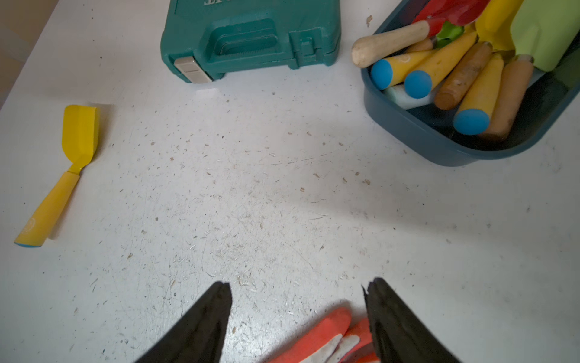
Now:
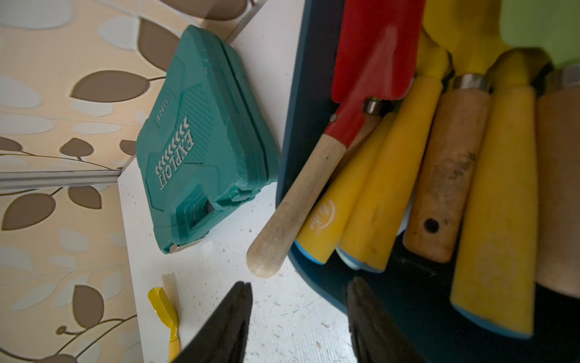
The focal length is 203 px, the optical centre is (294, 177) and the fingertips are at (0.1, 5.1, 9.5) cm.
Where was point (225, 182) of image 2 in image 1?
[311, 23]
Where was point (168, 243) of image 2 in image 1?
[186, 50]
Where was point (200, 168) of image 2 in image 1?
[286, 2]
